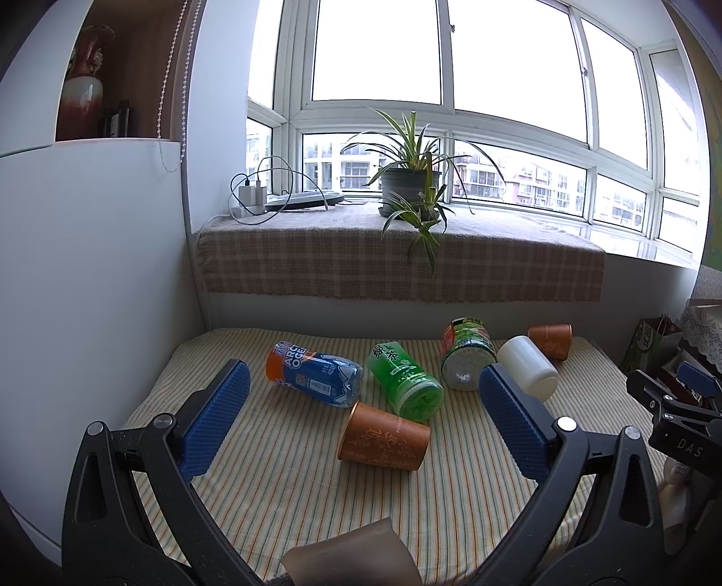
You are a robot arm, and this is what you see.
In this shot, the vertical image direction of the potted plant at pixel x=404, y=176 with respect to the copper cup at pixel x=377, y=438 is up.
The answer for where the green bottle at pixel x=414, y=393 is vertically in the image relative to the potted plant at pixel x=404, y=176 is down.
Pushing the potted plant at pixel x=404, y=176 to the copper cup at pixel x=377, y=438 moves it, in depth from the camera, closer
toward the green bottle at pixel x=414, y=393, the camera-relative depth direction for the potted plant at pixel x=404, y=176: closer
